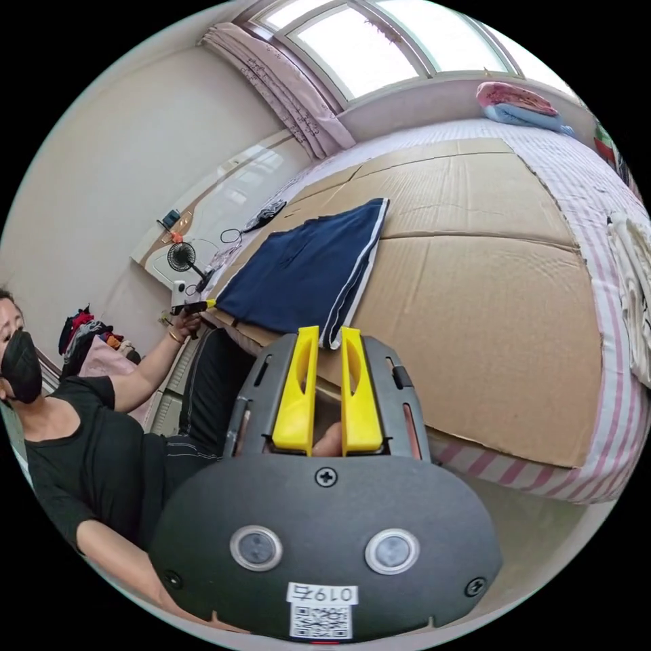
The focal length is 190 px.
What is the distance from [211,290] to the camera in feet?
3.968

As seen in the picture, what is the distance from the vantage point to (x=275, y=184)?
2025mm

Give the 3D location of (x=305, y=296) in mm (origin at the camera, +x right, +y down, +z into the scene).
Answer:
(-40, -74, 433)

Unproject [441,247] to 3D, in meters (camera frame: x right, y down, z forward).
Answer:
(0.227, -0.156, 0.309)

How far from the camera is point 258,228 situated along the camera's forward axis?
1486 mm

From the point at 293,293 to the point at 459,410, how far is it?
1.379ft

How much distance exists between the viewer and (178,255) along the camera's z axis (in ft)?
4.093

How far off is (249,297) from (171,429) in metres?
1.800

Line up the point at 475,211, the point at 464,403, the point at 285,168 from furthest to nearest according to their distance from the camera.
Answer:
the point at 285,168 > the point at 475,211 > the point at 464,403

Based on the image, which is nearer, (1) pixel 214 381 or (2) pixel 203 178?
(1) pixel 214 381

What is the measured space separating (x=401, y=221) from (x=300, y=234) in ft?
1.244

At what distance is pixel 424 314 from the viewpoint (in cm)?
26.7

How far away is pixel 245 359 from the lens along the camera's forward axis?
844 mm

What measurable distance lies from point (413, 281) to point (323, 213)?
0.630 meters

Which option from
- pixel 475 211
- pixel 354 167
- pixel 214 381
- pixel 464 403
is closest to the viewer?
pixel 464 403

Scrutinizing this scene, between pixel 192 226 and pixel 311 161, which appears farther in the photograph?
pixel 311 161

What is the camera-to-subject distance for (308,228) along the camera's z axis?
0.645m

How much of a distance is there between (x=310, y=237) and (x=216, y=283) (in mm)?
936

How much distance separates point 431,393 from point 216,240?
220.0 centimetres

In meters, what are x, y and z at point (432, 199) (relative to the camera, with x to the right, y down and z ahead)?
(0.299, -0.355, 0.403)

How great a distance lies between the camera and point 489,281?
22.7 cm

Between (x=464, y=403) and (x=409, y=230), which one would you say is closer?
(x=464, y=403)

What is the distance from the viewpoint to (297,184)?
1.806 meters
